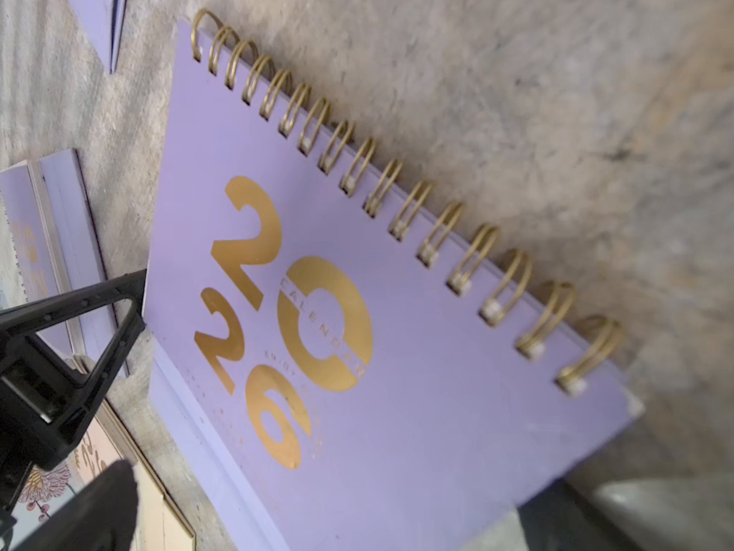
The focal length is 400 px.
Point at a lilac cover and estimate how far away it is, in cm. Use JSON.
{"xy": [453, 431], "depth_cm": 9.1}
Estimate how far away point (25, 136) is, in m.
0.336
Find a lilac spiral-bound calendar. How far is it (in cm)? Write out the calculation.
Pixel: (376, 396)
Opposite edges: (171, 94), (487, 527)
Span in the image = sqrt((487 - 171)**2 + (527 - 94)**2) = 536 px
Actual span ~ 14.7 cm
Distance = focal length * actual span / span in the image = 400 * 14.7 / 536 = 11.0 cm
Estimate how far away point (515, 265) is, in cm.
8.4
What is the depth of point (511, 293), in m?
0.081
